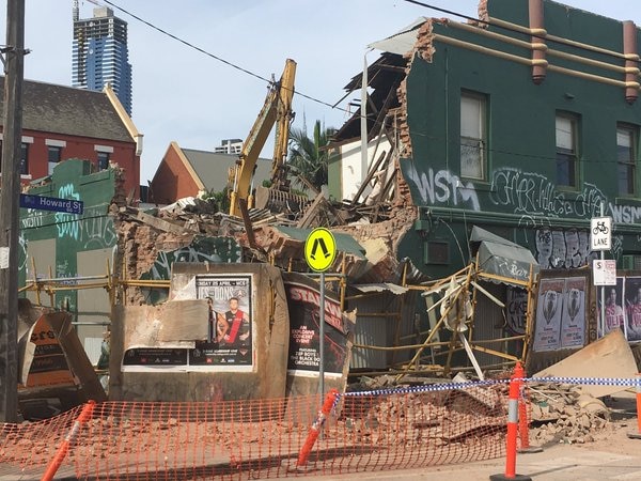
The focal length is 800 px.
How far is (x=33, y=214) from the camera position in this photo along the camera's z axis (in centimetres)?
2003

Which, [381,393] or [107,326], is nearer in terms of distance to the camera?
[381,393]

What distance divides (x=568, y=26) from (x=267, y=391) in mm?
12849

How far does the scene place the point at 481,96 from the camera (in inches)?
717

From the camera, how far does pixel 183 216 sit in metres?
17.3

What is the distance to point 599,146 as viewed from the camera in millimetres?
20328

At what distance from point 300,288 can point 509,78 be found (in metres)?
8.92

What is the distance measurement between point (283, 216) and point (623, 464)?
32.1 ft

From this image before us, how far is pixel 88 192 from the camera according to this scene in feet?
58.5

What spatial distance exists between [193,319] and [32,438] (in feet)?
9.88

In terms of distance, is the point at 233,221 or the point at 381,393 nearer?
the point at 381,393

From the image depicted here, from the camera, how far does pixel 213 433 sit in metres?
10.9

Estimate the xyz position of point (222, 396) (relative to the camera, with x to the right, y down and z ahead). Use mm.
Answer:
(-1480, 2353, 12180)

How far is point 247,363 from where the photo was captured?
39.9ft

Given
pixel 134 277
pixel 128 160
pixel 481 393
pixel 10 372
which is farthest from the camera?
pixel 128 160

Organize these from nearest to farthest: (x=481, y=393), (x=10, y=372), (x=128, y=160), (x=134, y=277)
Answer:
(x=10, y=372)
(x=481, y=393)
(x=134, y=277)
(x=128, y=160)

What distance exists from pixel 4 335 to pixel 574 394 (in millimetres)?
8760

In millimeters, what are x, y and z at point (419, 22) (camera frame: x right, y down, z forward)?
(2283, -5023, 18594)

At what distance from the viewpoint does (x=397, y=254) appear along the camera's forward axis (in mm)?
15789

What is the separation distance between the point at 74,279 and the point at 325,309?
452 cm

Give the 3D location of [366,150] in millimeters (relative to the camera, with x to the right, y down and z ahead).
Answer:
(1086, -2109, 18797)

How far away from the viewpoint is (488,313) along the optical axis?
54.8ft

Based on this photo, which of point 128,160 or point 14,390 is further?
point 128,160
